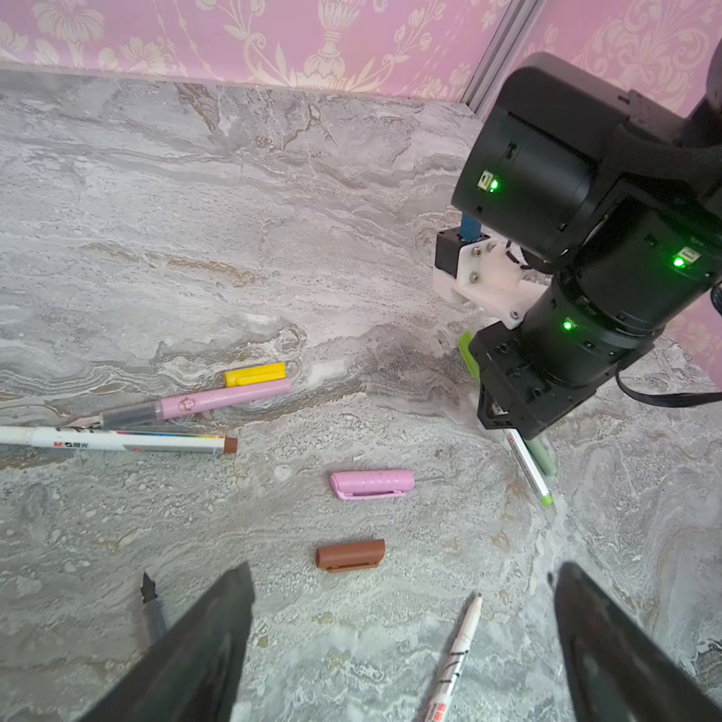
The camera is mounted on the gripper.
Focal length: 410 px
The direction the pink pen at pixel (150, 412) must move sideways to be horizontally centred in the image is right.
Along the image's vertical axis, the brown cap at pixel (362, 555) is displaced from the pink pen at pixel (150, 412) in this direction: down.
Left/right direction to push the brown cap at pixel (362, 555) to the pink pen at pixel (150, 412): left.
